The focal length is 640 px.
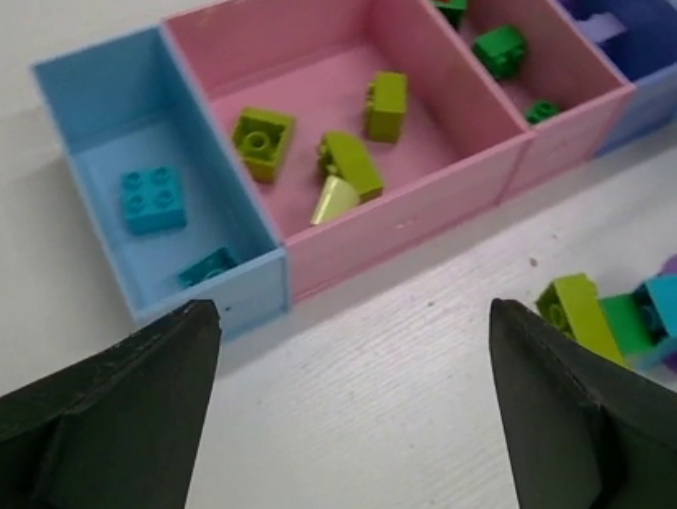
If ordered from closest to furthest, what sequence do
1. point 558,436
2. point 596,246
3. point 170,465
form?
point 558,436 → point 170,465 → point 596,246

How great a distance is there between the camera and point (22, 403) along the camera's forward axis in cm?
9.0

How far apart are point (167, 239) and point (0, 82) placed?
168mm

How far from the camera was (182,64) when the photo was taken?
34.8 centimetres

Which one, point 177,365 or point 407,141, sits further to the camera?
point 407,141

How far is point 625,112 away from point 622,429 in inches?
13.90

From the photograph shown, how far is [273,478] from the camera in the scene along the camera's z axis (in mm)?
324

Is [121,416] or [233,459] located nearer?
[121,416]

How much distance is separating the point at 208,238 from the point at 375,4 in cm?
19.5

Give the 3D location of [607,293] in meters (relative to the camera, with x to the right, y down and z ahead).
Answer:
(0.162, 0.024, 0.376)

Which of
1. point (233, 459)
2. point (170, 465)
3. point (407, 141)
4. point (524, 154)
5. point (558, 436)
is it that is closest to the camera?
point (558, 436)

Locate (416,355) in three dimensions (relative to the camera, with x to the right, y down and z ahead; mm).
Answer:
(43, 56, 355)

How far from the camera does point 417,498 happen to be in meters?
0.32

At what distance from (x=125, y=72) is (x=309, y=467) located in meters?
0.24

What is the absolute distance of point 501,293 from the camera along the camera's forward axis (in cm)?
37.4

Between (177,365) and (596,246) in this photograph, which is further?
(596,246)

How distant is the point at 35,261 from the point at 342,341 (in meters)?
0.18

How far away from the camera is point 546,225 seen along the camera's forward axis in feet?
1.30

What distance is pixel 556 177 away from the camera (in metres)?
0.41

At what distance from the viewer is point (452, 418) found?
340mm

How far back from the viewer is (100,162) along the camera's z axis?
0.40 m

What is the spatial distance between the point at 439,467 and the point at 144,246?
8.06 inches

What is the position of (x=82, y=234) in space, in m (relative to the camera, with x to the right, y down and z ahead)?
(-0.148, -0.011, 0.380)
